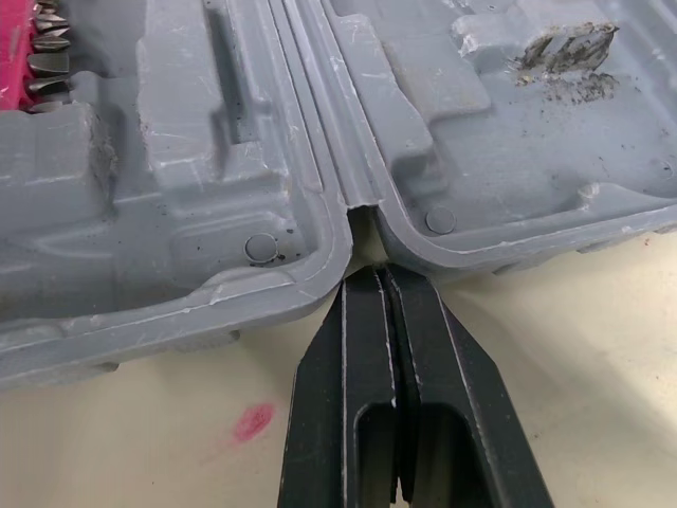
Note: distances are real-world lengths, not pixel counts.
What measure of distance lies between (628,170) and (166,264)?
13.0 cm

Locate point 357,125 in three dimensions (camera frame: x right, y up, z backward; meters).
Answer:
(0.004, 0.029, -0.096)

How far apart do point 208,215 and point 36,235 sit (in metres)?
0.040

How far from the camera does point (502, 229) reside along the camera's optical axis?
0.087 meters

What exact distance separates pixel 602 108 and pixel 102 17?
0.161 m

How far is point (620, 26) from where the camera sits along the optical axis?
0.139 metres

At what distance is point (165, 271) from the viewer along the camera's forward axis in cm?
9.8

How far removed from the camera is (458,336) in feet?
0.215

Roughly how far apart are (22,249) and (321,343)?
0.257 feet

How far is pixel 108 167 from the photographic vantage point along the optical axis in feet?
0.341

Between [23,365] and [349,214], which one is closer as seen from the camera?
[23,365]

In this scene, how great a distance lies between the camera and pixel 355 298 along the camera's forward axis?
0.077 m

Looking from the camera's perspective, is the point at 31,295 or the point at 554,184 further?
the point at 554,184

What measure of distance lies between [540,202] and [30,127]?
0.131 m

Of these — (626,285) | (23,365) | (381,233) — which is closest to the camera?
(23,365)

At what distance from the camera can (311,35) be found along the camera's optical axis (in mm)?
110

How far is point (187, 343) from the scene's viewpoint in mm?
76

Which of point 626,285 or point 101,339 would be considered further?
point 626,285

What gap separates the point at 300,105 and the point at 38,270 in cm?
7.3

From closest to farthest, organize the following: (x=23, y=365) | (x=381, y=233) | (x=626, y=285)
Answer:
(x=23, y=365)
(x=381, y=233)
(x=626, y=285)

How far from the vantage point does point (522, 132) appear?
0.396ft

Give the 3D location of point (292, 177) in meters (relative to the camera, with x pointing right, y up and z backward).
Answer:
(-0.010, 0.017, -0.095)

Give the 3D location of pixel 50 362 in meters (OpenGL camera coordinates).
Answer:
(-0.046, -0.018, -0.066)
